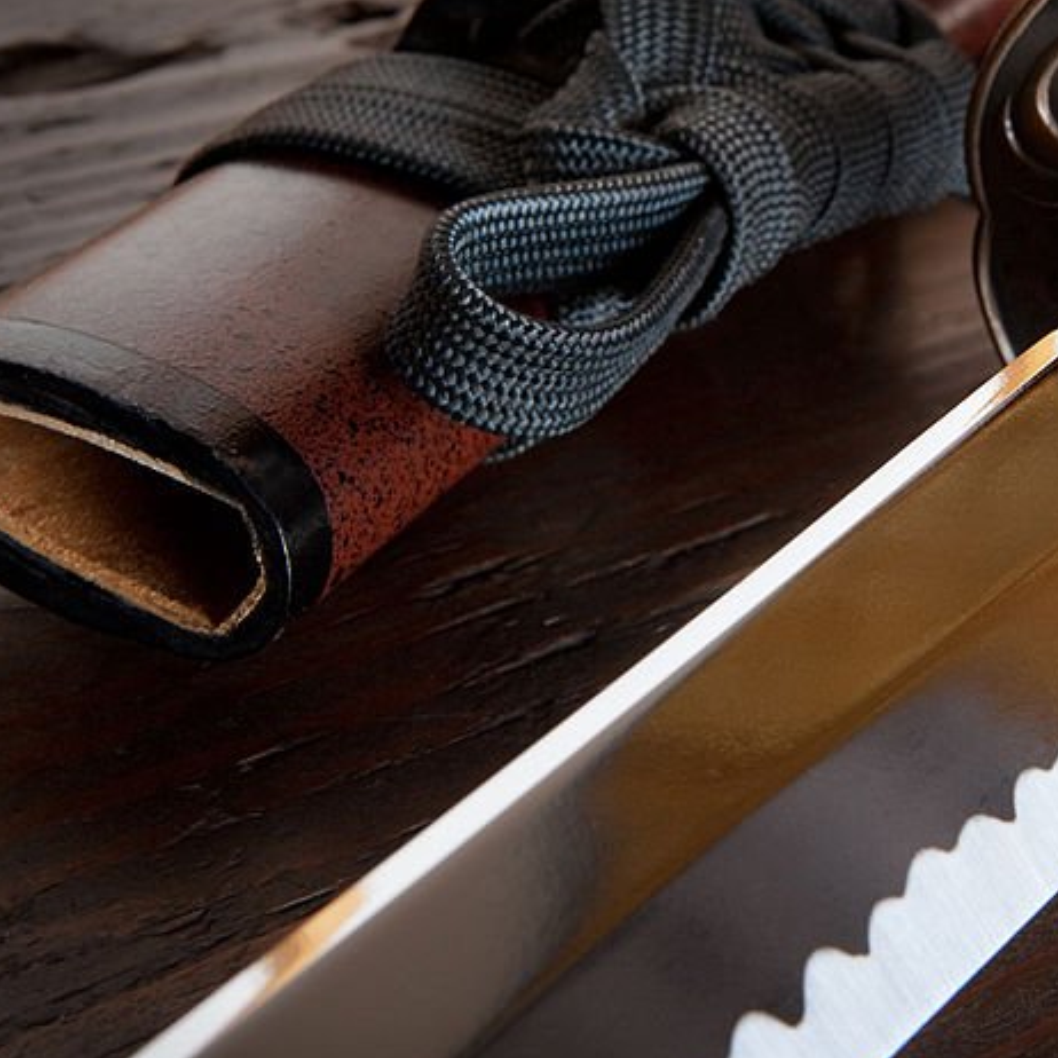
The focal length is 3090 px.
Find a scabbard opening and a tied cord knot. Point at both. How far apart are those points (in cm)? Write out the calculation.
Scabbard opening: pixel (83, 507), depth ≈ 25.4 cm
Tied cord knot: pixel (630, 168), depth ≈ 27.2 cm
Gap in the image plane ≈ 5.2 cm
Depth gap = 27.2 - 25.4 = 1.8 cm
Straight-line distance = √(gap in the image plane² + depth gap²) = √(5.2² + 1.8²) = 5.5 cm
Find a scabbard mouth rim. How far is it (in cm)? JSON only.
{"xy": [140, 459], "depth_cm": 24.7}
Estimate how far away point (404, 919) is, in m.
0.202
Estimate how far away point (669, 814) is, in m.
0.210
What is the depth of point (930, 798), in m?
0.219
